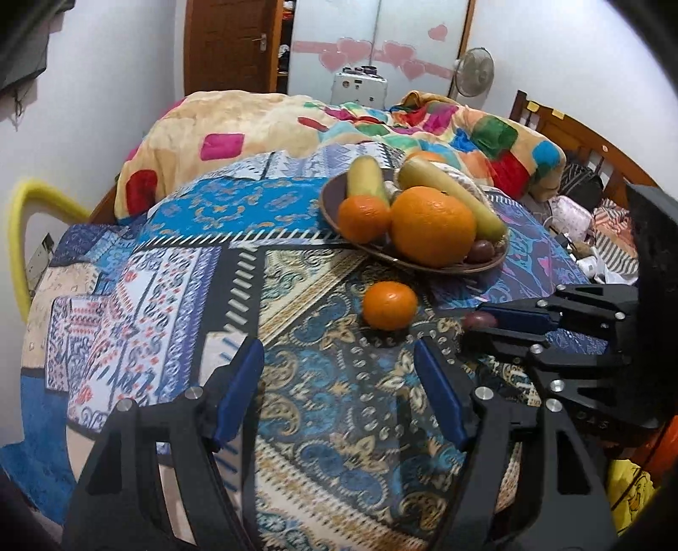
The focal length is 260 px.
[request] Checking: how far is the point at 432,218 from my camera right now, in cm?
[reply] 15.8 centimetres.
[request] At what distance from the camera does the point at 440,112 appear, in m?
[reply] 0.785 metres.
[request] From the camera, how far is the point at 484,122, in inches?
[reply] 25.0 inches.
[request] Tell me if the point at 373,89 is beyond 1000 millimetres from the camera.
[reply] Yes.
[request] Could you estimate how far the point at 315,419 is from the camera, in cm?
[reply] 11.7 centimetres.
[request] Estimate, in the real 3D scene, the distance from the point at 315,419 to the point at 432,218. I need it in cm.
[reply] 13.7 centimetres.
